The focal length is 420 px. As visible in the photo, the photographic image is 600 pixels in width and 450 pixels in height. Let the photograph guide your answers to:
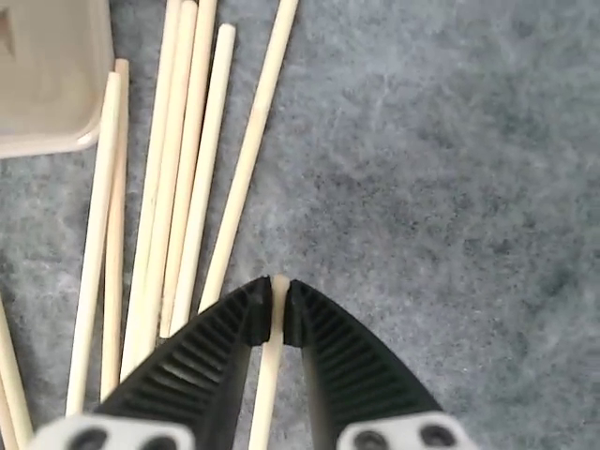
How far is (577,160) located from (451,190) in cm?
4.0

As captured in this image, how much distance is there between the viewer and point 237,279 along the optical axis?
0.499 feet

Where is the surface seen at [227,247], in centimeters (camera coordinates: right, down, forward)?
(-2.9, 0.7, 14.7)

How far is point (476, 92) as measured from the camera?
138 mm

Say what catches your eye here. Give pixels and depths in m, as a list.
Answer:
- chopstick (262,393): 0.147 m

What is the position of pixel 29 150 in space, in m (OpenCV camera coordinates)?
(-0.102, -0.027, 0.154)

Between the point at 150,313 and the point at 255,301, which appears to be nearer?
the point at 255,301

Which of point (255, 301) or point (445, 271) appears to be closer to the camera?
point (255, 301)

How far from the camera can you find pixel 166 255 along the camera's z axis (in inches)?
5.90

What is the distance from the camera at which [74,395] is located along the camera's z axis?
15.6 cm

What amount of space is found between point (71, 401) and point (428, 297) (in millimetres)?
135

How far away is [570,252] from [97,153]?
161mm

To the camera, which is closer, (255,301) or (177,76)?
(255,301)

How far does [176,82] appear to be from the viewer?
0.477 ft

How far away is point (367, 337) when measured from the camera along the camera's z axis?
10.3 centimetres

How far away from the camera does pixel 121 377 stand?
0.506 ft

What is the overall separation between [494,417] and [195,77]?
153 mm

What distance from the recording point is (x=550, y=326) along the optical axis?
139mm
